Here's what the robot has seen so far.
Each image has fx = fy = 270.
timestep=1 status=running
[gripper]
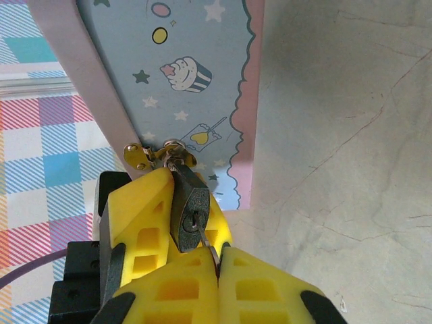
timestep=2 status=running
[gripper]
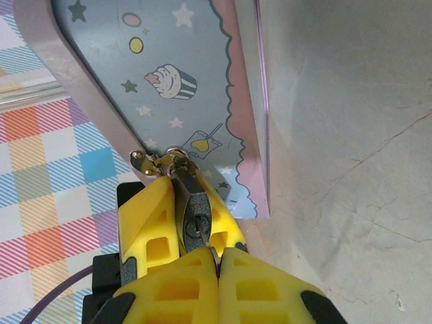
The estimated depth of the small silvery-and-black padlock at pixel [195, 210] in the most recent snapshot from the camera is 4.3 inches.
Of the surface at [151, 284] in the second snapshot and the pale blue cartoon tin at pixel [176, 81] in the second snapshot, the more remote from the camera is the pale blue cartoon tin at pixel [176, 81] in the second snapshot.
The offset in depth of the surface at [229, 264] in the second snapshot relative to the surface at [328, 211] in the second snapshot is -5.3 inches.
